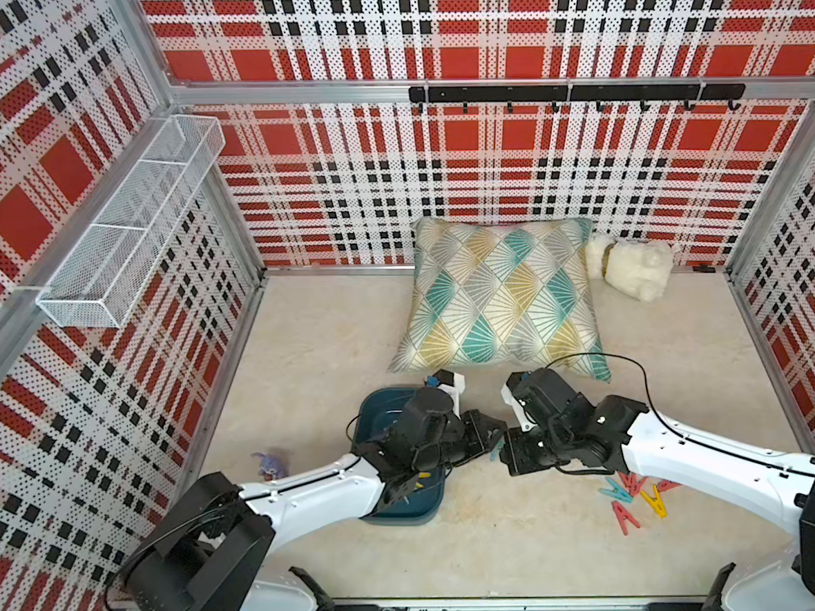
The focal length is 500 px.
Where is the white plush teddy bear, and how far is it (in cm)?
(630, 271), 112.5 cm
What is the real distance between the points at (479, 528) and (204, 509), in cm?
50.9
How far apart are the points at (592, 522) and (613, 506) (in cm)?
4.7
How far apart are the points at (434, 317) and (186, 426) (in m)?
0.53
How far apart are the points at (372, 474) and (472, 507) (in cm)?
31.9
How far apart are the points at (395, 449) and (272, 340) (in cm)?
56.3
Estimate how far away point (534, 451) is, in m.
0.70
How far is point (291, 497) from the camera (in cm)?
50.6
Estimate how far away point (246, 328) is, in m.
1.17
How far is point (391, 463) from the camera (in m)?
0.66
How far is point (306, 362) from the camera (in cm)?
107.4
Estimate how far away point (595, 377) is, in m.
0.94
